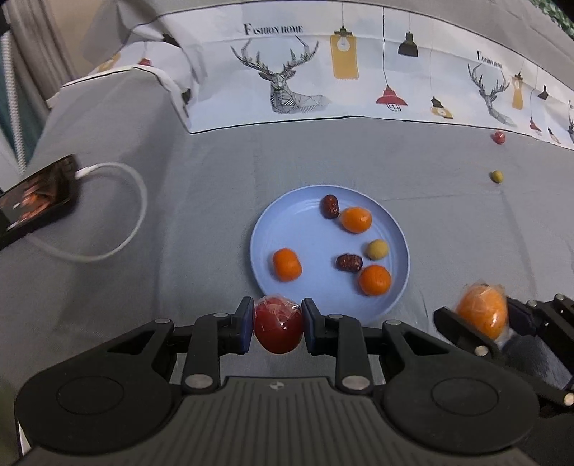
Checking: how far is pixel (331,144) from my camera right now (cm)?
Roughly 43.7 cm.
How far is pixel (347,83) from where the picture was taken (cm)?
Roughly 50.3 cm.
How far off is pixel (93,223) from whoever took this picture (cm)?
Roughly 20.3 cm.
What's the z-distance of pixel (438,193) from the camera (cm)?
Roughly 38.3 cm.
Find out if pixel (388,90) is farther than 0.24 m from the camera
Yes.
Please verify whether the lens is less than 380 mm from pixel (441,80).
No.
